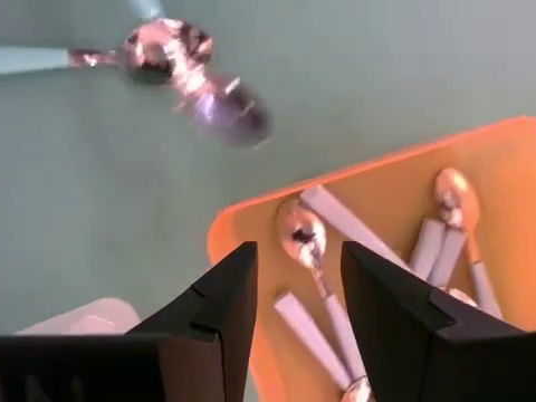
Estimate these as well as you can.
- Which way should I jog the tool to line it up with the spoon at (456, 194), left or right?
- Right.
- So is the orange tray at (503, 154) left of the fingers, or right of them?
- Right.
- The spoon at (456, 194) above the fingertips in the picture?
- Yes.
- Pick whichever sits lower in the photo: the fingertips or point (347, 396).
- Point (347, 396).
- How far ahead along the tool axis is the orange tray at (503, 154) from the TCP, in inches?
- 4.7 in.
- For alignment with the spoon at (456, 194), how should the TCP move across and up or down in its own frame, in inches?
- Right 4.6 in, then down 1.1 in.
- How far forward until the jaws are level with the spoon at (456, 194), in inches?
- 5.5 in.
